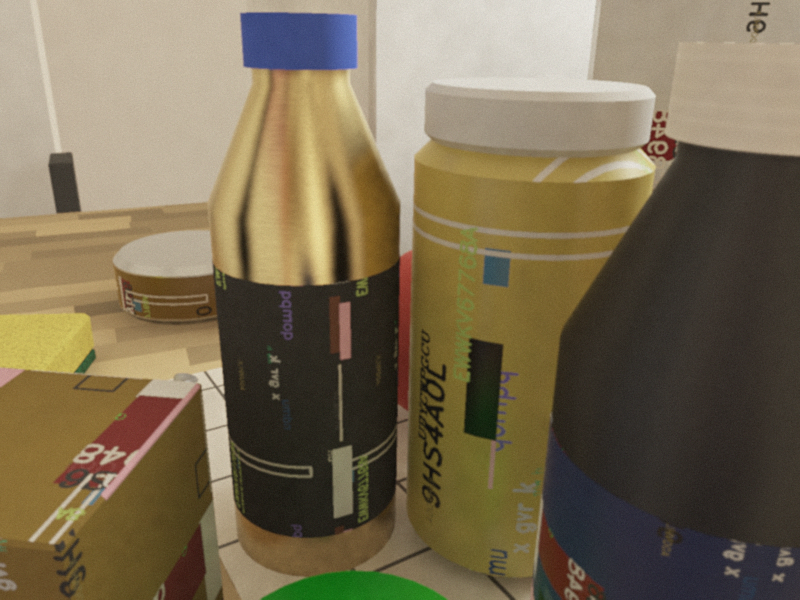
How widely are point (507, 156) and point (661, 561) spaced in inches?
3.86

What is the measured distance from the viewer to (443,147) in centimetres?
17.5

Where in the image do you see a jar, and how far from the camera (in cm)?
(506, 291), 16.9 cm

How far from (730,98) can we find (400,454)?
20.7 cm

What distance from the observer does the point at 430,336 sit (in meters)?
0.189

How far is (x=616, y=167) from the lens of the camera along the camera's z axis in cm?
16.4

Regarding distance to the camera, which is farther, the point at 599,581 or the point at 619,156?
the point at 619,156

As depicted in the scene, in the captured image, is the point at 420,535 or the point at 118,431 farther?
the point at 420,535

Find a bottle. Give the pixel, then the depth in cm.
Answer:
(307, 303), 17.5 cm

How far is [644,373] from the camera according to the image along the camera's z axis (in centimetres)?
9.4

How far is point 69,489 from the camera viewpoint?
127 millimetres

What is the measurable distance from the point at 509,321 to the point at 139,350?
9.81 inches

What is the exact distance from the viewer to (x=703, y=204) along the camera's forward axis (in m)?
0.093

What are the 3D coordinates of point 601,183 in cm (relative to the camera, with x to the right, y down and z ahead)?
(4.8, -2.8, 16.0)

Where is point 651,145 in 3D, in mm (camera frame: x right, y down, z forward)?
(106, -65, 284)

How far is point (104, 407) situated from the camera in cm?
15.5

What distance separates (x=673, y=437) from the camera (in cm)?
9.1

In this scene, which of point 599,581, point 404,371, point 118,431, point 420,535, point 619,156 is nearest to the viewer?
point 599,581
